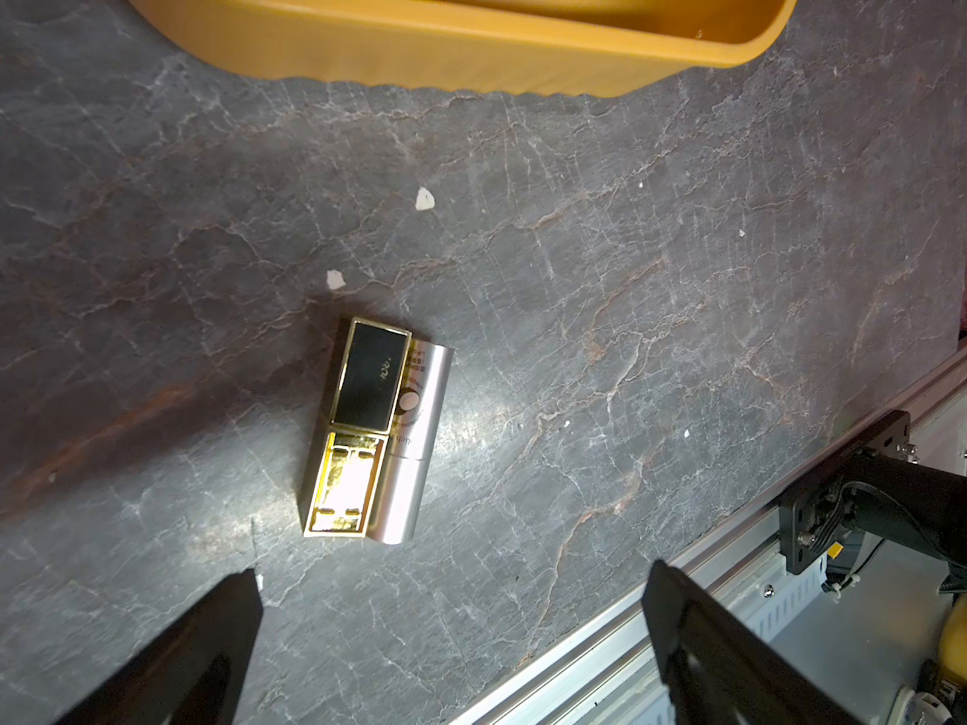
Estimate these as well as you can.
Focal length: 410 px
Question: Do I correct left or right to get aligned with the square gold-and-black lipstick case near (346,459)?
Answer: left

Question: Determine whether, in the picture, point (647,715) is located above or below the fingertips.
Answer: below

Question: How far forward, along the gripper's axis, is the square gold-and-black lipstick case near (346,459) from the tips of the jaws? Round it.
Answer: ~5 centimeters

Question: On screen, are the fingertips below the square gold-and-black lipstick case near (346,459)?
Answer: yes

